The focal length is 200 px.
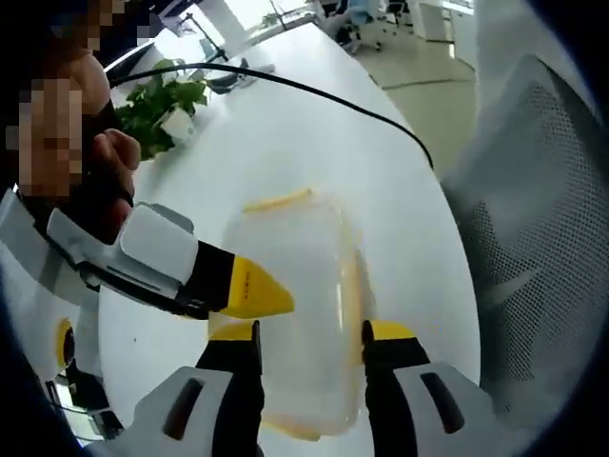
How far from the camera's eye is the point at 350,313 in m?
0.17

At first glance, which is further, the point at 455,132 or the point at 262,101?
the point at 455,132

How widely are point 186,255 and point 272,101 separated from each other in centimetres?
44.8

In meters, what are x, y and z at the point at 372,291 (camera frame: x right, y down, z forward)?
(0.058, 0.058, 0.175)

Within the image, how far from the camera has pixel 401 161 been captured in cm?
21.5

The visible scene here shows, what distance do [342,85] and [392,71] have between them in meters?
2.00

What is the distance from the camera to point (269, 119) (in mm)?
359

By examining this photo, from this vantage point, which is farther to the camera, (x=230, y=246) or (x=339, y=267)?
(x=230, y=246)

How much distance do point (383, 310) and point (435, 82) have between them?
7.253ft

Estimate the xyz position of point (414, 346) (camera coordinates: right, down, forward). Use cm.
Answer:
(4.7, 5.2, 7.1)

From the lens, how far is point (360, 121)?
0.27m

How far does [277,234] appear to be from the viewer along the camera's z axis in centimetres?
23.9

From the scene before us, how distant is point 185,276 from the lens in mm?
66

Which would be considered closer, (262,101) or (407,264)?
(407,264)

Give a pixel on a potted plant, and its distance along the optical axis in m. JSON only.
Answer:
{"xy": [162, 105], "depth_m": 0.362}

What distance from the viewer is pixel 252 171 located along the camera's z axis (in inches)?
12.05

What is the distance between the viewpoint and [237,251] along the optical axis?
0.831ft

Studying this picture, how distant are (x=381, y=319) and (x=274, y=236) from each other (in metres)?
0.15
